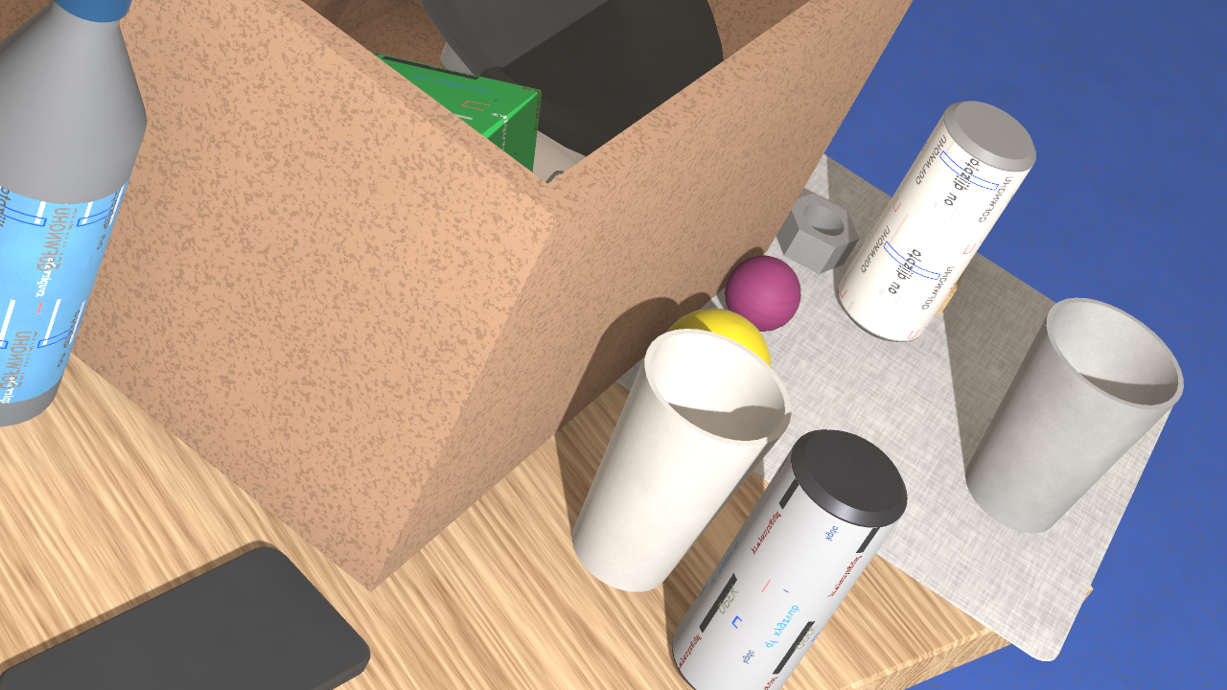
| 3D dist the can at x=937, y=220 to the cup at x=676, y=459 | 0.28 metres |
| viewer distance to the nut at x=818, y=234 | 1.28 metres |
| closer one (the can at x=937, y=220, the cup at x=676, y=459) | the cup |
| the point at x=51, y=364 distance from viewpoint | 0.98 metres |
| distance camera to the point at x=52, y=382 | 0.99 metres |
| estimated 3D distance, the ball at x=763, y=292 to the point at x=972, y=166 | 0.12 metres |
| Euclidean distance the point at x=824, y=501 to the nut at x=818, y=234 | 0.36 metres |
